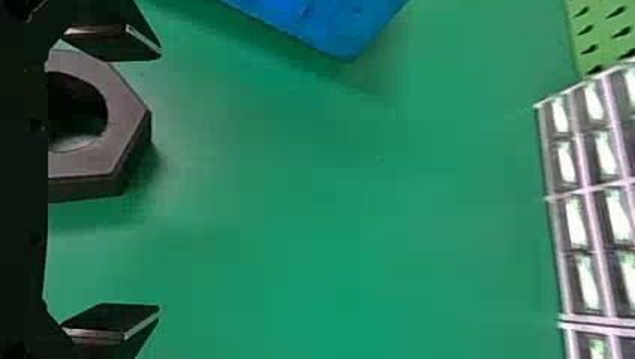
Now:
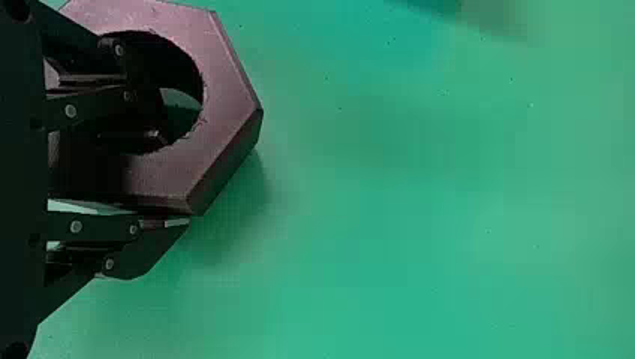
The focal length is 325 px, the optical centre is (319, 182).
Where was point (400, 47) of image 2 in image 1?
[279, 104]
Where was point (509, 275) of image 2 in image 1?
[333, 288]
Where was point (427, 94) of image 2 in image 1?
[294, 146]
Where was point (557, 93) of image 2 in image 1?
[401, 150]
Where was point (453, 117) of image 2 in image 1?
[312, 165]
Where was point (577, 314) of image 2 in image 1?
[376, 317]
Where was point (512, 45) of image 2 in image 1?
[374, 109]
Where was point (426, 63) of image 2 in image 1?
[298, 119]
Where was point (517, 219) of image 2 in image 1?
[347, 247]
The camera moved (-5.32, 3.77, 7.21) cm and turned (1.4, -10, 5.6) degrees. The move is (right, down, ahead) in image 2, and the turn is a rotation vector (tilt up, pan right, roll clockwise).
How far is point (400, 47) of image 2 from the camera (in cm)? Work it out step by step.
In image 1: (279, 104)
Lens distortion: small
Corrected for the turn = (279, 104) rotated by (-1.4, 10, -5.6) degrees = (329, 114)
Disparity in x = 329 - 400 = -71 px
Pixels from centre = 329 - 319 = 10 px
Depth = (focal length * move right - pixels from centre * move ahead) / disparity = (325 * (-5.32) - 10 * 7.21) / (-71) = (-1729 - 72.1) / (-71) = -1801.1 / (-71) = 25.4 cm
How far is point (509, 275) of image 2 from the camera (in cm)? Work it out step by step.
In image 1: (333, 288)
Lens distortion: small
Corrected for the turn = (333, 288) rotated by (-1.4, 10, -5.6) degrees = (402, 295)
Disparity in x = 402 - 509 = -107 px
Pixels from centre = 402 - 319 = 83 px
Depth = (focal length * move right - pixels from centre * move ahead) / disparity = (325 * (-5.32) - 83 * 7.21) / (-107) = (-1729 - 598.43) / (-107) = -2327.43 / (-107) = 21.8 cm
